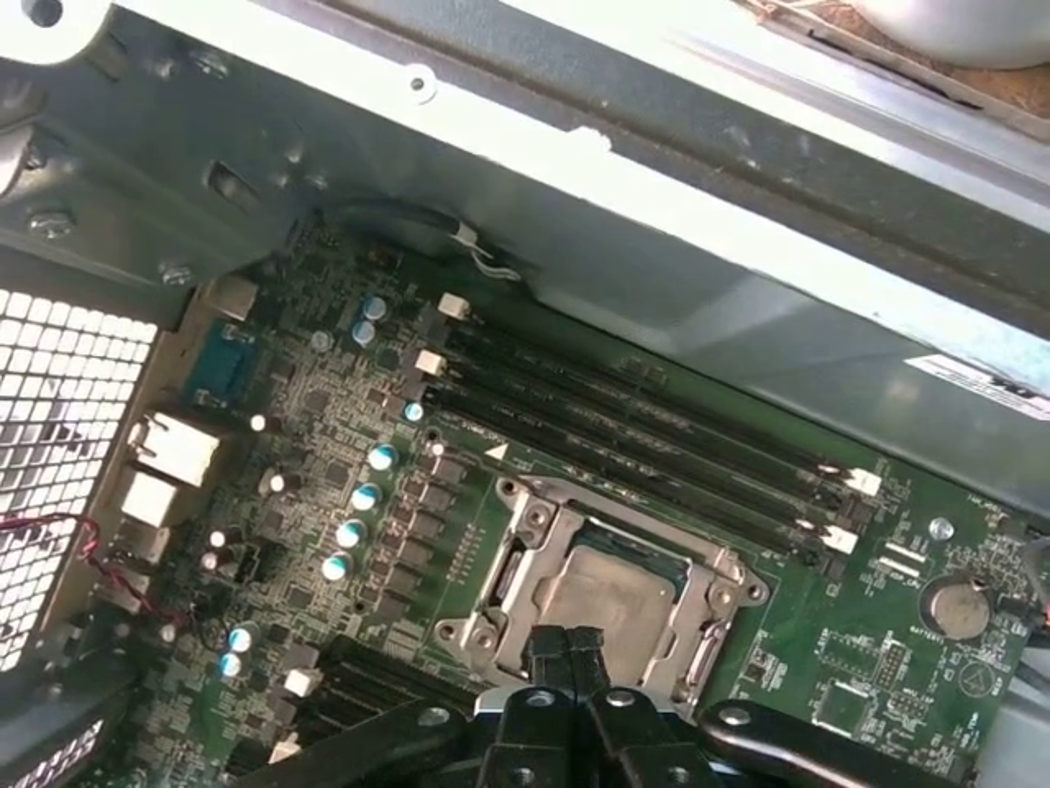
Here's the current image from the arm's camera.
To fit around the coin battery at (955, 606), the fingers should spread one inch.
